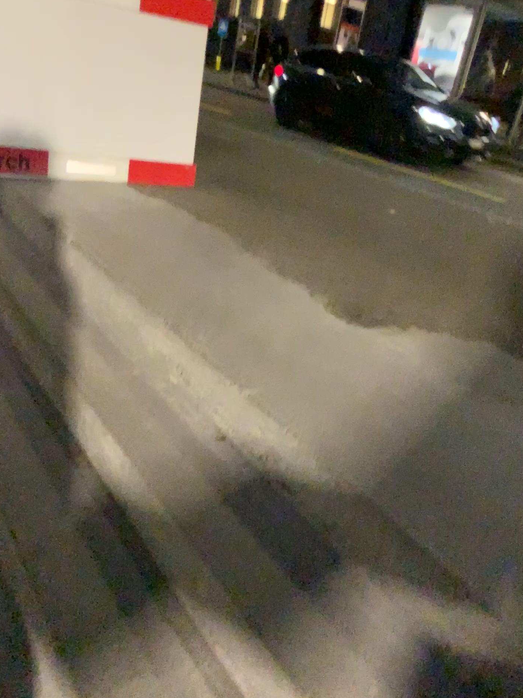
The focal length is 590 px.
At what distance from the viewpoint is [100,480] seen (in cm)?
161

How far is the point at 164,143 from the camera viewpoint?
3.73 metres

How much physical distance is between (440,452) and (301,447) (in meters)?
0.33

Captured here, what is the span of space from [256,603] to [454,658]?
378 millimetres

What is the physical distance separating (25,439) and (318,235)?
1957mm

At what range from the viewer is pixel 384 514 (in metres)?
1.24

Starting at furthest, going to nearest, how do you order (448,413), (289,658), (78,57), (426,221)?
(426,221)
(78,57)
(448,413)
(289,658)

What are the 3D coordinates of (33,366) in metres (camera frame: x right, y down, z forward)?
(-0.78, 0.06, 2.02)

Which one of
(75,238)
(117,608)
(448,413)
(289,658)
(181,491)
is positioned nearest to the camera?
(289,658)

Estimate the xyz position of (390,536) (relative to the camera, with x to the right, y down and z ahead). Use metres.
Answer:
(0.27, 0.39, 1.22)

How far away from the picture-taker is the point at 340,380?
5.56 feet

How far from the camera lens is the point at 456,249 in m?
3.70

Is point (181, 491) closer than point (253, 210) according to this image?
Yes

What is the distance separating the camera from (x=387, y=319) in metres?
2.17

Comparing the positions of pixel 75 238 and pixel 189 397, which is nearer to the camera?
pixel 189 397

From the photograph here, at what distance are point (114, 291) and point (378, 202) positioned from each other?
9.03 feet

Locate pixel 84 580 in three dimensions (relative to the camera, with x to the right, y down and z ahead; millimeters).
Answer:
(-394, 515, 1313)

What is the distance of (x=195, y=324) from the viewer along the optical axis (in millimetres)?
1914

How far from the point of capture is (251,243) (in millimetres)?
2762

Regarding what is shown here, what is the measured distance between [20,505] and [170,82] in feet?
9.49

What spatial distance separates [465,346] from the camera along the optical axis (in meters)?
2.07

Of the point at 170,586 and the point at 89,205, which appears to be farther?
the point at 89,205

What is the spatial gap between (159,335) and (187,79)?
7.87 feet
